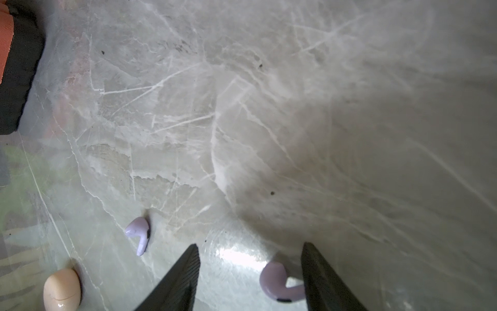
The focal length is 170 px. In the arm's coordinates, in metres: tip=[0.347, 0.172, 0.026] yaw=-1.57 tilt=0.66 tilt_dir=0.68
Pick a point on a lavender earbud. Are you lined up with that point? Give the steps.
Lavender earbud: at (274, 283)
Where the gripper would land if lowered vertically: (259, 242)
Offset right in the picture ~ 0.012 m
Offset up in the picture ~ -0.016 m
Picture right, in the arm's axes = (cos(yaw), sin(yaw)) = (cos(-1.57), sin(-1.57)) = (0.001, -1.000)
Picture up, in the arm's axes = (-sin(yaw), cos(yaw)) = (1.000, 0.001)
Move = offset right * picture right + offset up * picture up = 0.012 * (0.001, -1.000) + (-0.016) * (1.000, 0.001) = (-0.016, -0.012) m
New position = tip + move = (0.347, 0.172) + (-0.016, -0.012) = (0.331, 0.160) m
Length of the move = sqrt((-0.016)**2 + (-0.012)**2) = 0.02000 m
Lined up (within 0.02 m)? 0.02000 >= 0.02, so no
